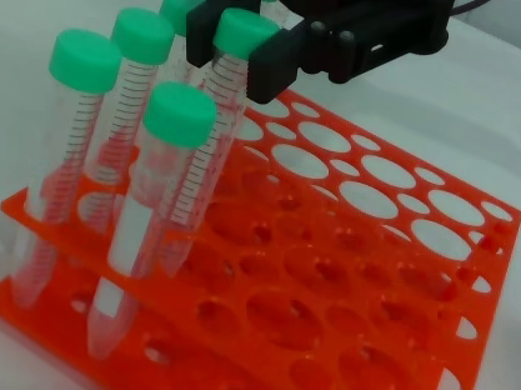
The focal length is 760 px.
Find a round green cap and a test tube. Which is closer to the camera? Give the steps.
Round green cap: at (143, 35), depth ≈ 24.7 cm
Test tube: at (179, 119), depth ≈ 21.1 cm
Compare the depths: 21.1 < 24.7
Answer: test tube
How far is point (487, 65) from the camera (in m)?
0.742
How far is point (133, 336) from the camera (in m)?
0.289
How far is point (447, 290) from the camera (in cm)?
34.3
